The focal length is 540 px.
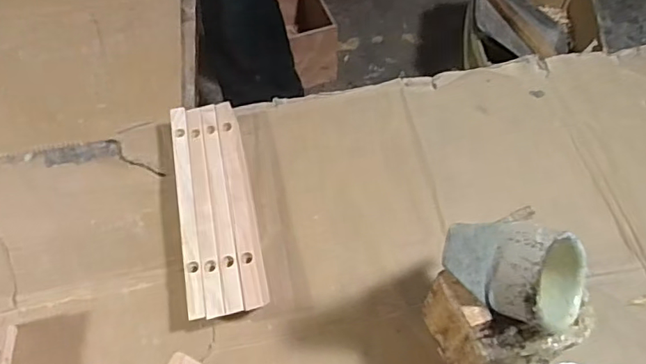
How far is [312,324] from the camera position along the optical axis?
0.61 m

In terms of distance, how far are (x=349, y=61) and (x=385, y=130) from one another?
3.767 feet

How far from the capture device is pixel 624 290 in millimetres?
624

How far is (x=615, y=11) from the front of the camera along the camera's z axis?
2.07 metres

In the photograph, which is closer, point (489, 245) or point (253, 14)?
point (489, 245)

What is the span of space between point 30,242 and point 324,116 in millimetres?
412

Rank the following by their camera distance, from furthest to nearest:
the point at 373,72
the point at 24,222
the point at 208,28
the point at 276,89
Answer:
the point at 373,72
the point at 276,89
the point at 208,28
the point at 24,222

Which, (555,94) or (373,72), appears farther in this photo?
(373,72)

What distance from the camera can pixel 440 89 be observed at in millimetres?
792

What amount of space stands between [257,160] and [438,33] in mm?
1404

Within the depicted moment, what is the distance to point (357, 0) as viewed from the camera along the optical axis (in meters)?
2.08

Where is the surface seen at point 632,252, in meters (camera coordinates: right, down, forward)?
(0.374, 0.085, 0.655)

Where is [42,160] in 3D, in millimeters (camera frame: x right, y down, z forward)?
(-380, -30, 733)

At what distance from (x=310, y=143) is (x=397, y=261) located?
206 mm

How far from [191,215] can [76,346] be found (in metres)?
0.19

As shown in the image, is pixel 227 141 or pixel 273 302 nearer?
pixel 273 302

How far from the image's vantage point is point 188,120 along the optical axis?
715mm

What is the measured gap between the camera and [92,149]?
74.5 centimetres

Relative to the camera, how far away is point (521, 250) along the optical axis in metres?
0.44

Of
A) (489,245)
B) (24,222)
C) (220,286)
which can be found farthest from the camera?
(24,222)

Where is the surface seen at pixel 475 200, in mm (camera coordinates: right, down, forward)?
(195, 24, 696)

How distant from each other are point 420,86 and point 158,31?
500 millimetres

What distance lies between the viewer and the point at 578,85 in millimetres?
786
